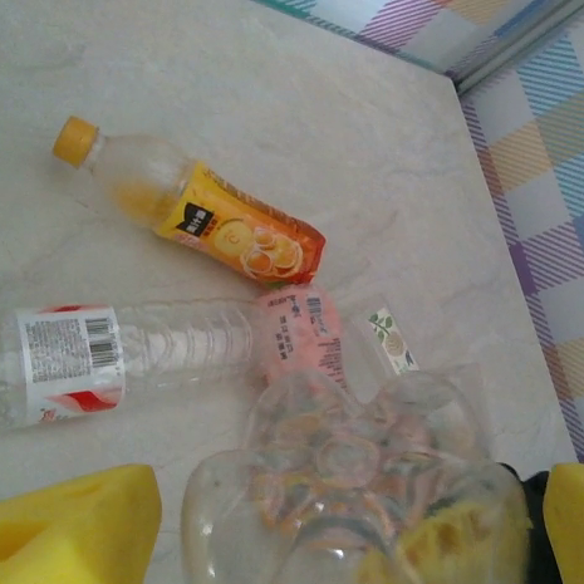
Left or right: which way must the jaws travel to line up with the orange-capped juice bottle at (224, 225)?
Left.
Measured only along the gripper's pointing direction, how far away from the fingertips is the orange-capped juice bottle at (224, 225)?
28.0 cm.
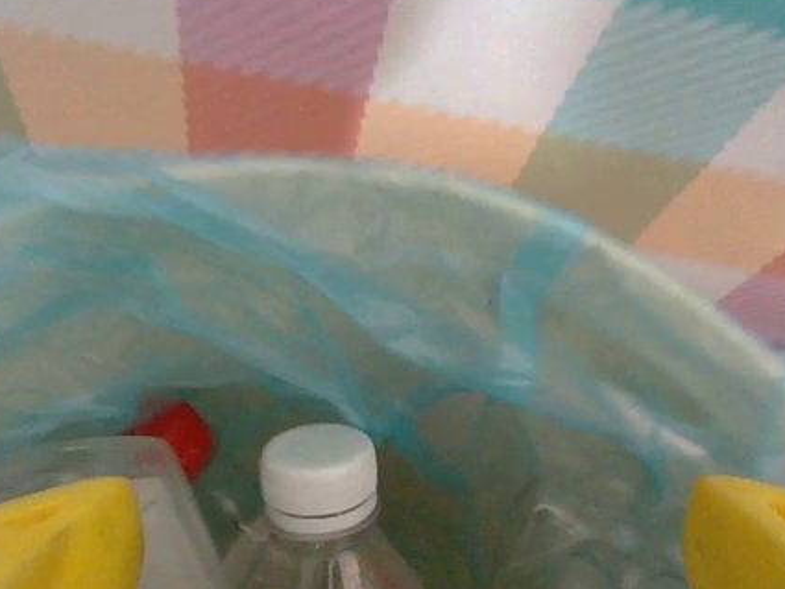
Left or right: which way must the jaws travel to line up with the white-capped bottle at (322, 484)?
Left.
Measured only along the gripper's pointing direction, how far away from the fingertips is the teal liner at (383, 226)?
8.4 cm.
